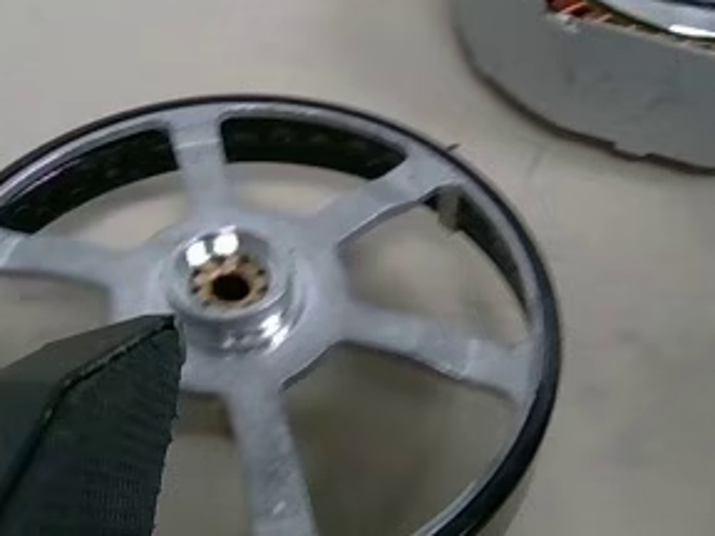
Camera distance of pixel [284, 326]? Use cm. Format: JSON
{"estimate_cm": 12.1}
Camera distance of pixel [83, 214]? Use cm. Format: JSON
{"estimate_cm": 15.9}
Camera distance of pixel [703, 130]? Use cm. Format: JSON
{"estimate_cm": 16.3}
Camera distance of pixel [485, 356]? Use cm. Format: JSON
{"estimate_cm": 12.0}
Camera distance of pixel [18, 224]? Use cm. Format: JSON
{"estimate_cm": 13.9}
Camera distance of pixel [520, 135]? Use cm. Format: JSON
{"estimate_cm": 17.8}
